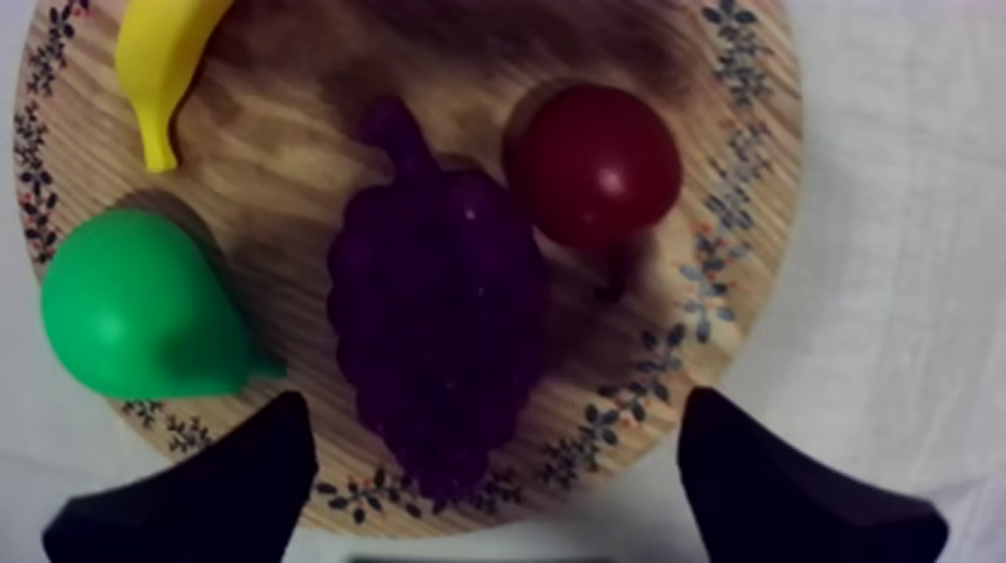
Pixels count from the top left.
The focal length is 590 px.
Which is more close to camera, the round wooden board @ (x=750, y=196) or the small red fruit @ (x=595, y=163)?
The small red fruit is nearer the lens.
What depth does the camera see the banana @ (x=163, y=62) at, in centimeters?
That's 14.9 centimeters.
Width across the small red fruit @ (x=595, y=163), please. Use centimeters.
About 4.4 centimeters, judging by the image.
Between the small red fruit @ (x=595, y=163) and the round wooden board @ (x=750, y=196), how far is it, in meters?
Around 0.069 meters, point to point.
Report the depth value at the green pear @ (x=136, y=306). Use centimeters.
It's roughly 14.5 centimeters from the lens.
